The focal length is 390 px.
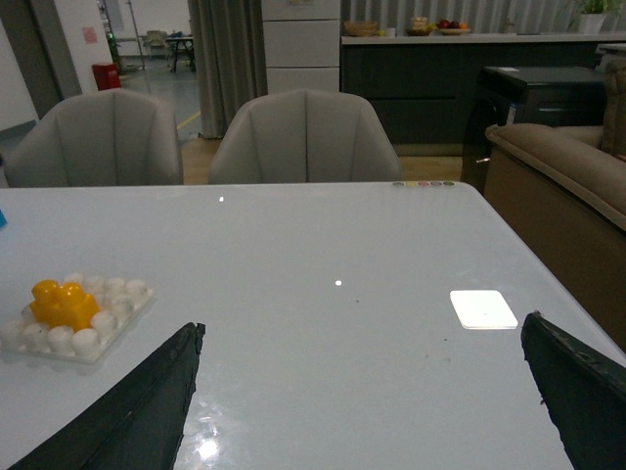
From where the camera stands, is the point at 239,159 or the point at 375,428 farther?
the point at 239,159

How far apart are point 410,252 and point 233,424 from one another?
394 mm

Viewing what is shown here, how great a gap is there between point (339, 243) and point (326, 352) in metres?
0.256

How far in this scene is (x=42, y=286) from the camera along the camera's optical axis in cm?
45.0

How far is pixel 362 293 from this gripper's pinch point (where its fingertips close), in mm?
454

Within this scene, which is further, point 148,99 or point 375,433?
point 148,99

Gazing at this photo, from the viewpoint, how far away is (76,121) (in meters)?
1.015

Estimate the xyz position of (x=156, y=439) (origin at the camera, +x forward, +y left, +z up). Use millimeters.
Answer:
(78, 32, -40)

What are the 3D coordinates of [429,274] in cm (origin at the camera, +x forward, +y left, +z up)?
(58.7, -17.6, -5.3)

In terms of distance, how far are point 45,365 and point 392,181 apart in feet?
2.493

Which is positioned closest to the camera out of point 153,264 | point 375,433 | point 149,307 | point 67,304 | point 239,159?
point 375,433

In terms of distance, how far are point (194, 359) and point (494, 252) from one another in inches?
24.92

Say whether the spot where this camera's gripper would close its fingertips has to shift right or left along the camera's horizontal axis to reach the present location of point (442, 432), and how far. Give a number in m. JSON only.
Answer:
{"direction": "right", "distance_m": 0.113}

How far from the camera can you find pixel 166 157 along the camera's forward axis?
0.954 metres

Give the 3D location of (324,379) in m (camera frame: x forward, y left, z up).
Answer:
(0.417, -0.012, -0.150)

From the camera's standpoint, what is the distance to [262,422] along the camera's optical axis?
0.372m

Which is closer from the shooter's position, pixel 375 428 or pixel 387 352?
pixel 375 428

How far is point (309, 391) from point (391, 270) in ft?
0.833

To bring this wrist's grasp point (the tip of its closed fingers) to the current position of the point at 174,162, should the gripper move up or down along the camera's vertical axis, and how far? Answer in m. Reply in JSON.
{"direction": "up", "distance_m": 0.213}

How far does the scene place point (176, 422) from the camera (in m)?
0.086

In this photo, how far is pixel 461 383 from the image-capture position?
409 mm

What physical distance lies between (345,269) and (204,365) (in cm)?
25.7

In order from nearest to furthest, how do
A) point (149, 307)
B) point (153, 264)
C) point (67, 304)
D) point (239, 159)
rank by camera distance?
point (67, 304)
point (149, 307)
point (153, 264)
point (239, 159)

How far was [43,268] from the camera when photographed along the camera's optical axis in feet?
1.991

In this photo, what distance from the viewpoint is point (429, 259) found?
0.623 m

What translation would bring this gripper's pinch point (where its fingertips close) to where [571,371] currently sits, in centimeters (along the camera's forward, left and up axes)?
(-1.9, -4.7, -0.5)

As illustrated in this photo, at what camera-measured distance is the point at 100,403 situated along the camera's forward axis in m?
0.071
